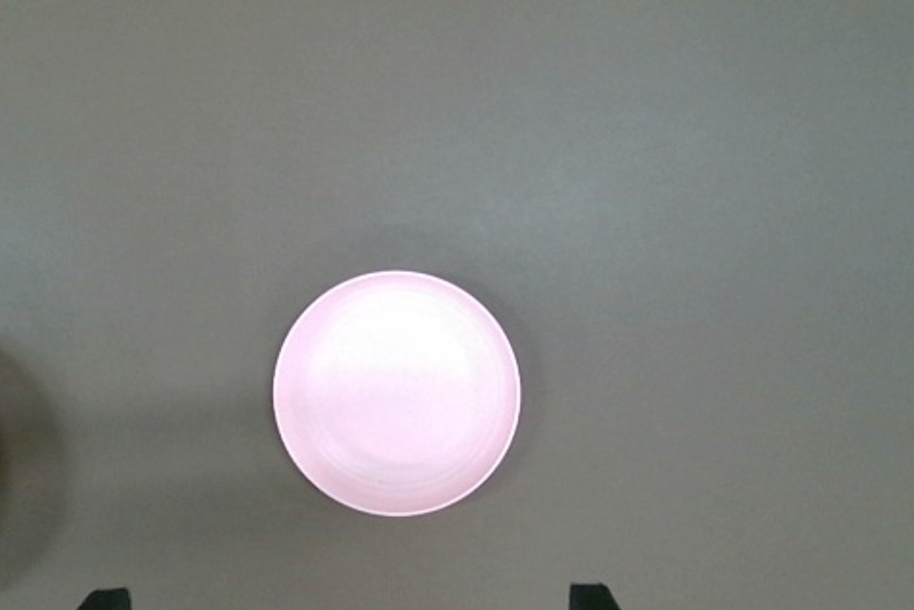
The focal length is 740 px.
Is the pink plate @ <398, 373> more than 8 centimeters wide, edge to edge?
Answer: yes
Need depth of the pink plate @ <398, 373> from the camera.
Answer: 23.9 inches
